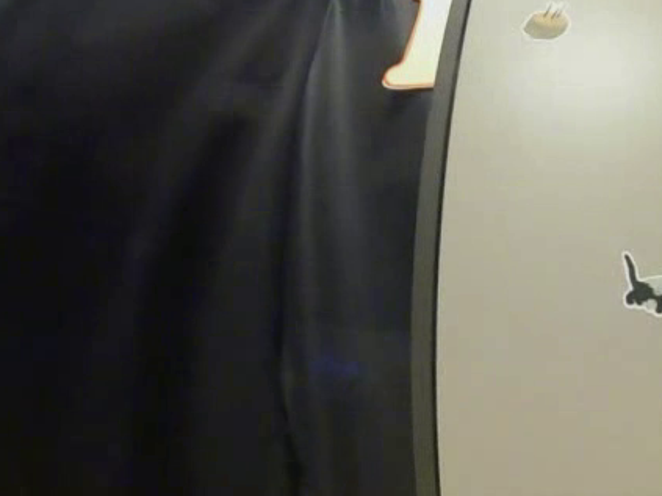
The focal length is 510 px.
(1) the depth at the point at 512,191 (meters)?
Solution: 0.324m
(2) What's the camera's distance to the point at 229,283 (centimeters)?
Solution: 79.4cm
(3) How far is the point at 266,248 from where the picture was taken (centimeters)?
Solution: 87.8cm
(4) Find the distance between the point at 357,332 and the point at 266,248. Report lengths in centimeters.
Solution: 22.7cm
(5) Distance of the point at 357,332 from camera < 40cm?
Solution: no
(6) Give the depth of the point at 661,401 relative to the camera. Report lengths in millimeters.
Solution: 255mm
